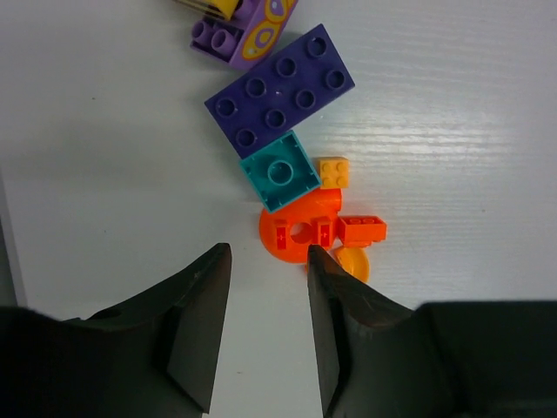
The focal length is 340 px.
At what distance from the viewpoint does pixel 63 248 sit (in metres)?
0.196

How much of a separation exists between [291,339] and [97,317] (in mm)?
168

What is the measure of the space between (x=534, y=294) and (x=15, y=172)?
0.324m

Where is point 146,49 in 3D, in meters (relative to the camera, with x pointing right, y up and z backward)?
(-0.068, 0.083, -0.170)

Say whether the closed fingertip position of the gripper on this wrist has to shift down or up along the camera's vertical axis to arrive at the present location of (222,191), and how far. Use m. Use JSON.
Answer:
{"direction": "up", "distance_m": 0.029}

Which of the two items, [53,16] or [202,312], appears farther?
[53,16]

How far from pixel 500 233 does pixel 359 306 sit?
17.6cm

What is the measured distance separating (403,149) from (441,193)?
37 millimetres

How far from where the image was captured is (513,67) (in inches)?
7.16

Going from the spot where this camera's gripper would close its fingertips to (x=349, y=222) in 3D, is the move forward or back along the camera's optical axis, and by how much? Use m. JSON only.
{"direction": "forward", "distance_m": 0.047}

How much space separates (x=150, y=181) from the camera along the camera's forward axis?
18.8 centimetres

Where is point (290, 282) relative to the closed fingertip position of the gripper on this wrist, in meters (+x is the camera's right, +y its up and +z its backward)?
(0.012, -0.026, -0.060)

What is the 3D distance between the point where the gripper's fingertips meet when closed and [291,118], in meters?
0.062

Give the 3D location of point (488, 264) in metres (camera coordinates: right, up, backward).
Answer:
(0.132, -0.032, -0.214)

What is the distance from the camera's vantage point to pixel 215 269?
11.4 cm

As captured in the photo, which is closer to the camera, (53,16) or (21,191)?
(53,16)

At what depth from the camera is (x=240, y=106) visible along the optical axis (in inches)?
6.14

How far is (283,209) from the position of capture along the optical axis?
7.47 inches

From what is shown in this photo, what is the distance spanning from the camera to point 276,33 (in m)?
0.149

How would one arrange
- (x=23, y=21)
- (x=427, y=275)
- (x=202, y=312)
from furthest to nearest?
(x=427, y=275) → (x=23, y=21) → (x=202, y=312)

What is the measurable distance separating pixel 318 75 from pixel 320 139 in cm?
4.0

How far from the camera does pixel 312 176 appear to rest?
0.172 metres

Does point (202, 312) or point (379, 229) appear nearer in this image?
point (202, 312)

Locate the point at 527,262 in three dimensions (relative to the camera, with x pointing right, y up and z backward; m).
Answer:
(0.158, -0.031, -0.215)

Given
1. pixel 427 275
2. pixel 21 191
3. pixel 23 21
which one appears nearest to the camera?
pixel 23 21

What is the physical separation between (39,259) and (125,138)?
0.296 feet

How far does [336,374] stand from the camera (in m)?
0.066
